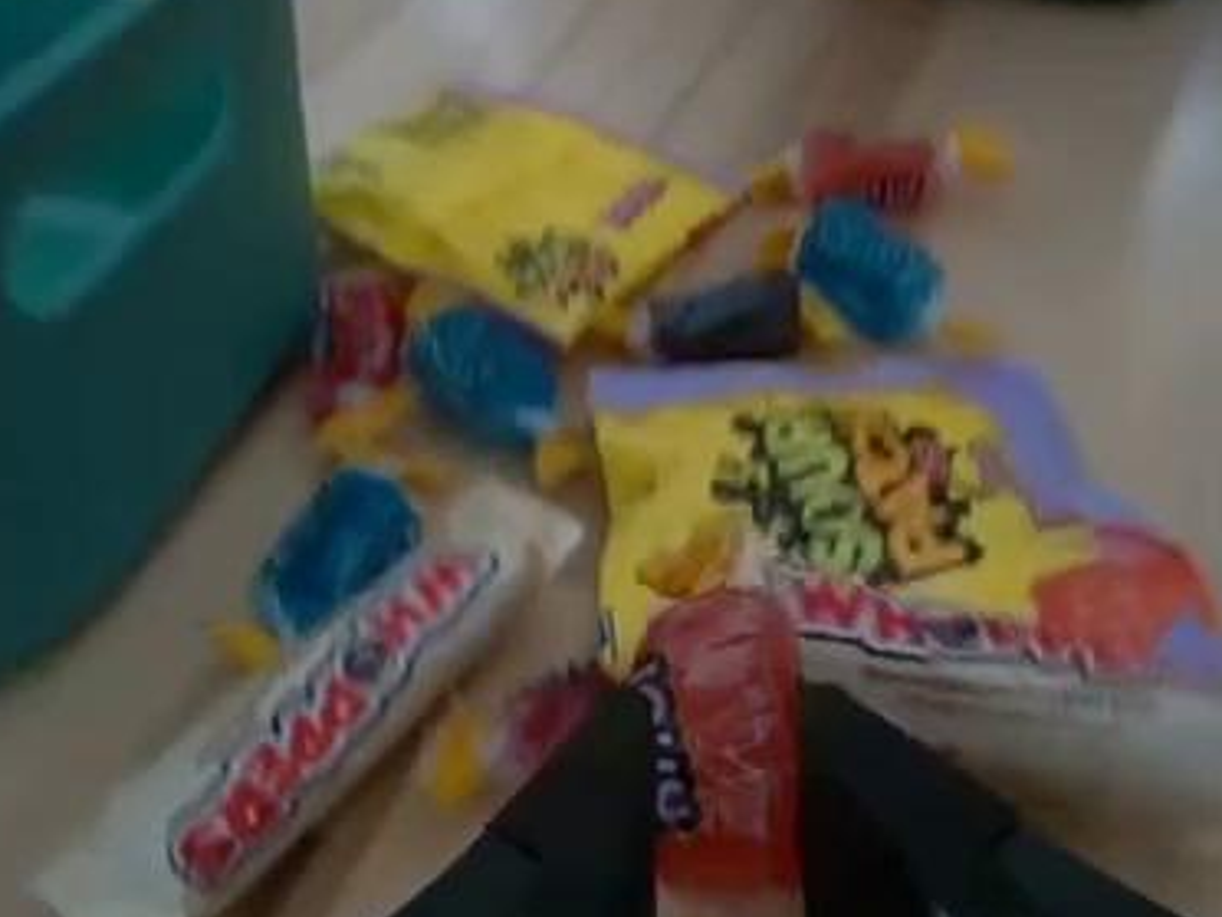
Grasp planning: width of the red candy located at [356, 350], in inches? 0.6 inches
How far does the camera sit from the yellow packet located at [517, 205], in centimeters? 21.7 centimeters
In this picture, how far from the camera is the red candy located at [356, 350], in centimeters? 18.9 centimeters
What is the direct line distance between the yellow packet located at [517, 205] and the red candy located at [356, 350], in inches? 2.0 inches
